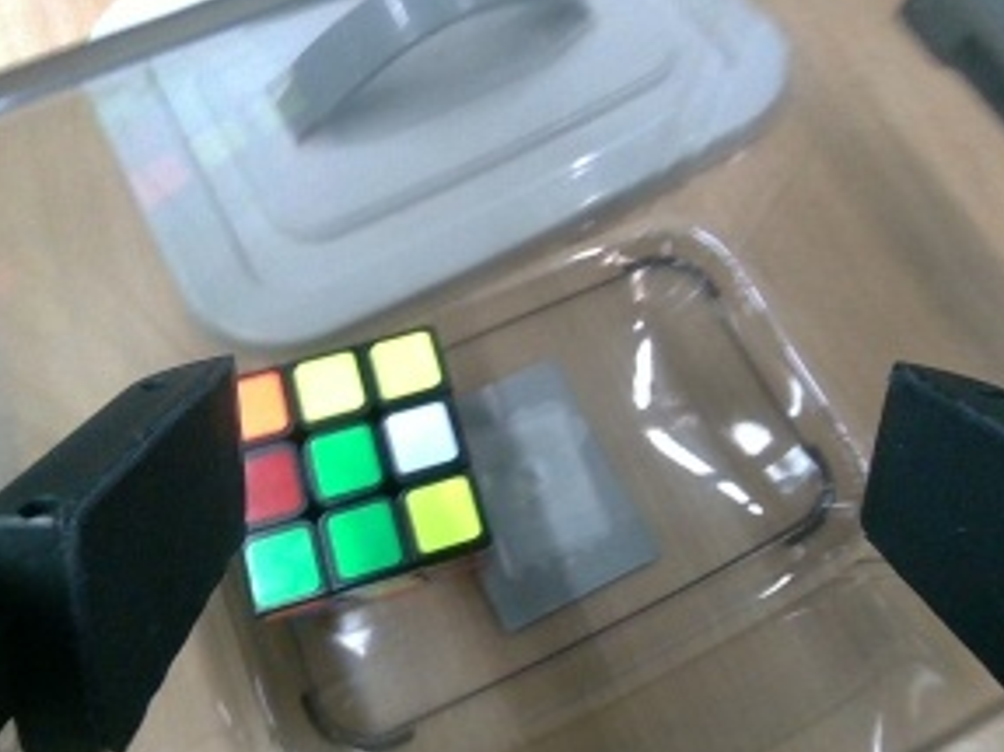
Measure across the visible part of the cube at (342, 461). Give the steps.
True size ~ 5.7 cm
Edge pixels: (314, 359), (377, 588)
Size in pixels = sqrt((377 - 314)**2 + (588 - 359)**2) = 238 px
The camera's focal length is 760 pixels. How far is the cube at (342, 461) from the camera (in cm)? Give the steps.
Distance from the camera = focal length * true size / size in pixels = 760 * 5.7 / 238 = 18.2 cm
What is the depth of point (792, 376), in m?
0.250
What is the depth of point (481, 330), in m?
0.255
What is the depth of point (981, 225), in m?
0.272
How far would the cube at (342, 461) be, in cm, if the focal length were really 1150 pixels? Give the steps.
Distance from the camera = focal length * true size / size in pixels = 1150 * 5.7 / 238 = 27.5 cm
